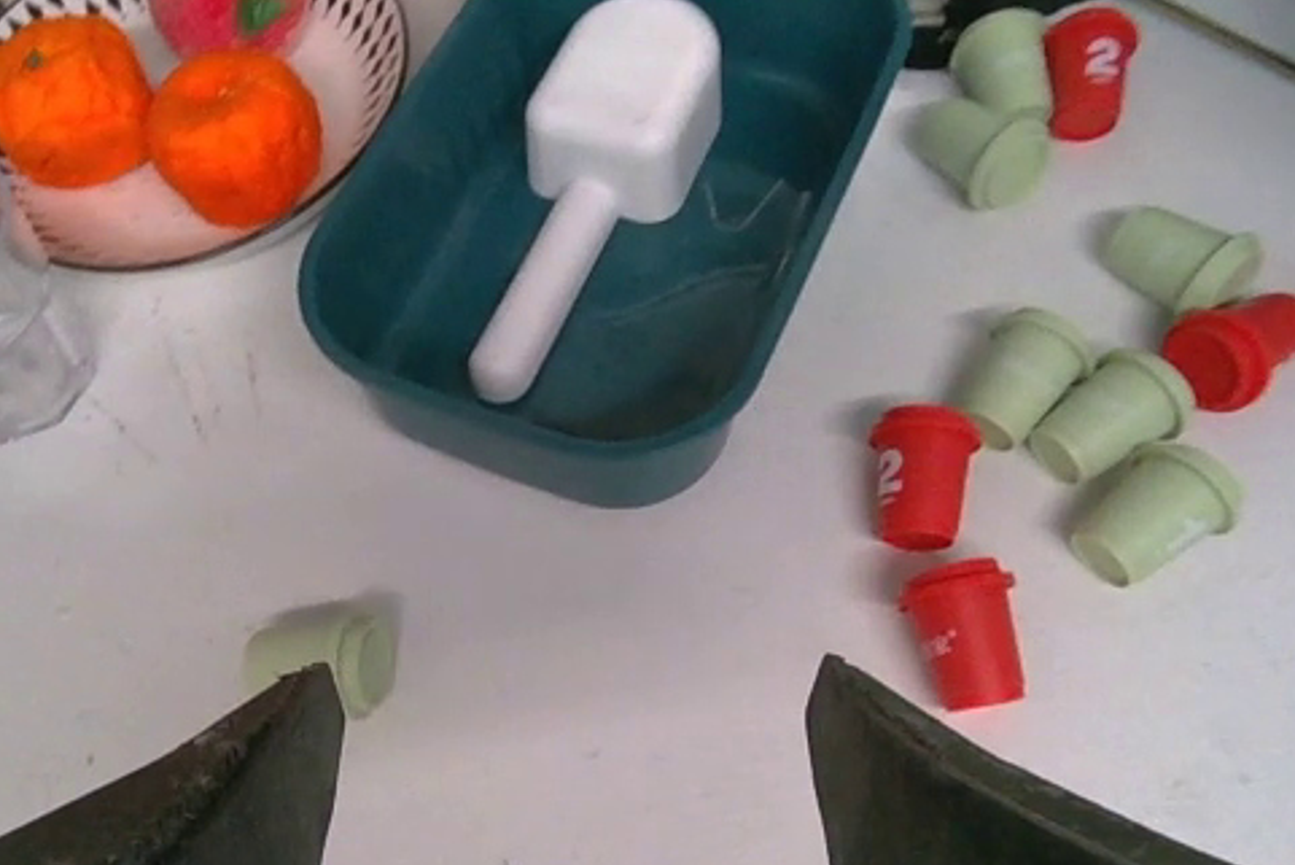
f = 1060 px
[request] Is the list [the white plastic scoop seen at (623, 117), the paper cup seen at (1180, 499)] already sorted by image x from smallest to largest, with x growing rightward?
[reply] Yes.
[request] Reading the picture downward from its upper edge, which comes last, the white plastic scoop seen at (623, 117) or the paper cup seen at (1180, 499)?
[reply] The paper cup.
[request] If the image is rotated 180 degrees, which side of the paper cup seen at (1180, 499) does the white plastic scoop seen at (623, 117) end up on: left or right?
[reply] Right.
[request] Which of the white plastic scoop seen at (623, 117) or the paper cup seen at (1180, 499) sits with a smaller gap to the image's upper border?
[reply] The white plastic scoop.
